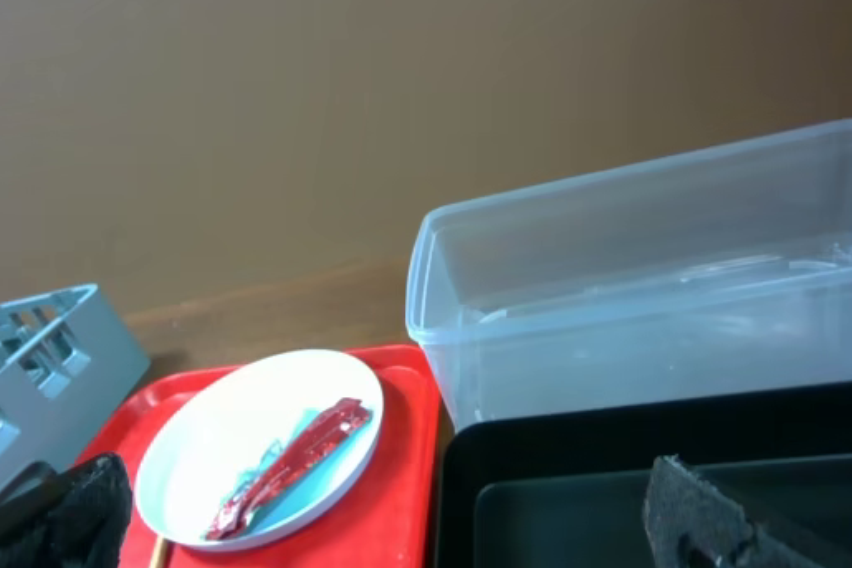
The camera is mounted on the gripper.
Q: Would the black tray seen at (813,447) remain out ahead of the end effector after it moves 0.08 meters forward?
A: yes
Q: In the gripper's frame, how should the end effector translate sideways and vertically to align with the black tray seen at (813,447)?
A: right: 0.22 meters / down: 0.12 meters
